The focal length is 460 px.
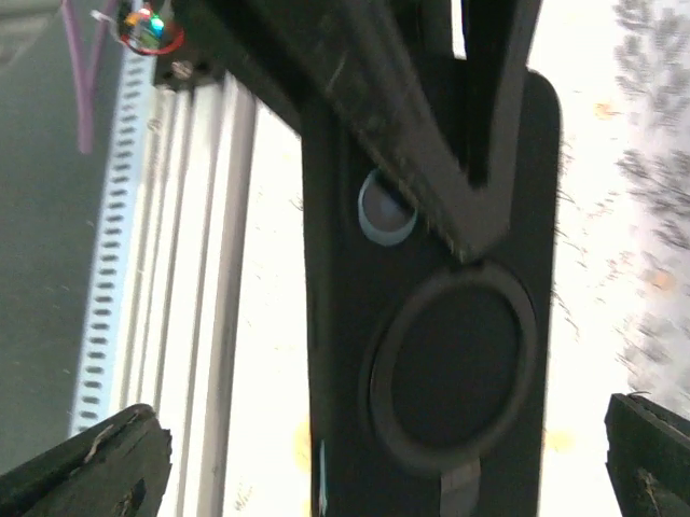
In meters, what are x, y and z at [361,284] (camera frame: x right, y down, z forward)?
(0.004, 0.006, 0.099)

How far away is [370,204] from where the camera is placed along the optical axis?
0.10m

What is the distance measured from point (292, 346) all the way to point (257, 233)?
8.5 centimetres

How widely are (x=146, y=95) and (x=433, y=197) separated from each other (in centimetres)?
38.7

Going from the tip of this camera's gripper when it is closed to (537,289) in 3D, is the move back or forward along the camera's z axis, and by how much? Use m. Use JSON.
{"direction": "forward", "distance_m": 0.026}

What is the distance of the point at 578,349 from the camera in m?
0.23

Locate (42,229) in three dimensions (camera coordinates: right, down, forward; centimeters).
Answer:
(-27.2, -2.6, 43.6)

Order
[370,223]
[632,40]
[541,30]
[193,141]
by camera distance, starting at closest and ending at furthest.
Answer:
[370,223], [632,40], [541,30], [193,141]

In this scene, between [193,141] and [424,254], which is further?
[193,141]

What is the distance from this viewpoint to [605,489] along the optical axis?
0.21 m

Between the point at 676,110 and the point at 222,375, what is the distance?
1.040 feet

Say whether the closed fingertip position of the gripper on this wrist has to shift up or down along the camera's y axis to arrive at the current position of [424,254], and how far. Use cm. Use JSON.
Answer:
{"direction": "up", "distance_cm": 3.6}

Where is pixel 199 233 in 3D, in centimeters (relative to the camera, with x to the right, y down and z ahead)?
(-10.6, -1.9, 35.1)

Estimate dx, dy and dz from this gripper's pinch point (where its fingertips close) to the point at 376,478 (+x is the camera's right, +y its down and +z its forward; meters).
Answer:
(-0.002, 0.016, 0.011)

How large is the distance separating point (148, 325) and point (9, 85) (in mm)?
348

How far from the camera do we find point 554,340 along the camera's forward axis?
0.23m

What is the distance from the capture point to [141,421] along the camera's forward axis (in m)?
0.09

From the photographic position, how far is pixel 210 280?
1.112 ft

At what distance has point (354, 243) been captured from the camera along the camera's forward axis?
9.7 cm

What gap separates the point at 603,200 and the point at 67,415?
0.41 m

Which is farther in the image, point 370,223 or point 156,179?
point 156,179

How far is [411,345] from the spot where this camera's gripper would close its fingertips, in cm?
1.9

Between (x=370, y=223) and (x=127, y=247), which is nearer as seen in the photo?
(x=370, y=223)

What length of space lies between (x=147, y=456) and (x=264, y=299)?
0.22 metres

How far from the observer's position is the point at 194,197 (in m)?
0.36

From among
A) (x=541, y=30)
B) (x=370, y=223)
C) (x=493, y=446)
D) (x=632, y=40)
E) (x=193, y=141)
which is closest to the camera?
(x=370, y=223)

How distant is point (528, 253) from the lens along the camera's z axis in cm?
11.7
